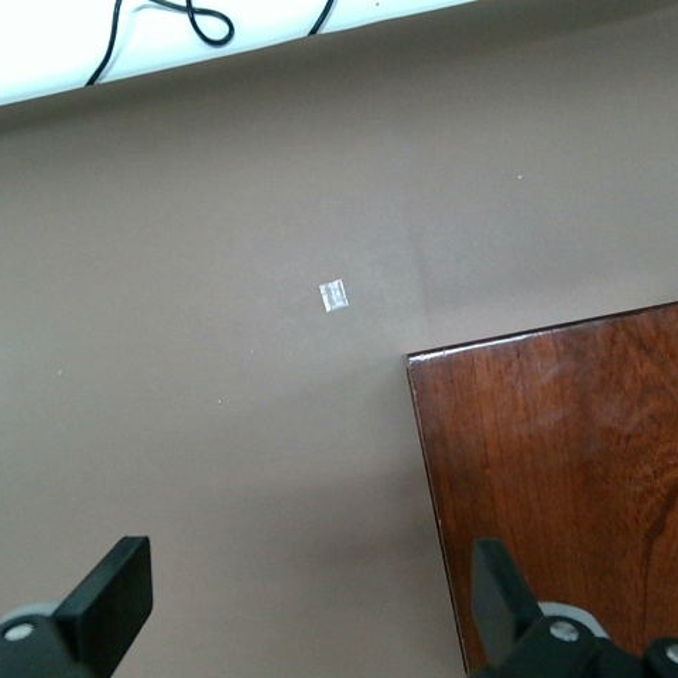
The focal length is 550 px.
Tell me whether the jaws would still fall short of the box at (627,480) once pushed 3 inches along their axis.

yep

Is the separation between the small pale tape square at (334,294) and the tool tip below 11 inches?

nope

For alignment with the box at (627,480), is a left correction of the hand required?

nope

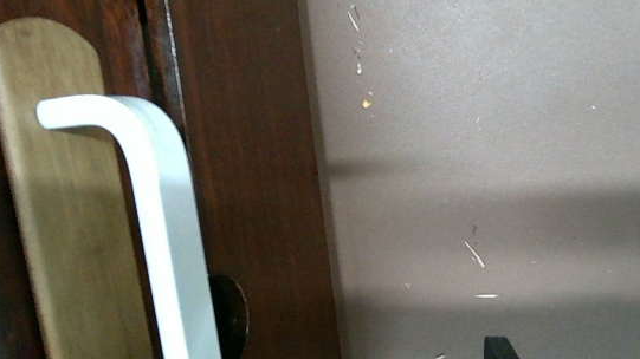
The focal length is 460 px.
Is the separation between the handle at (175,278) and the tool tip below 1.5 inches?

nope

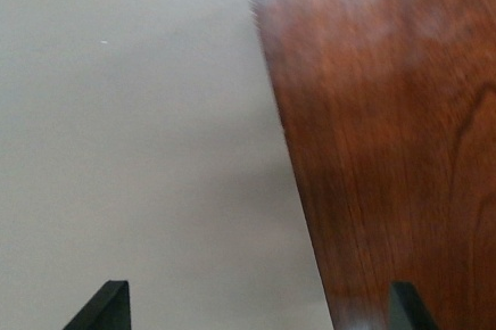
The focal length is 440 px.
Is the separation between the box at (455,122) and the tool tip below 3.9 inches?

nope

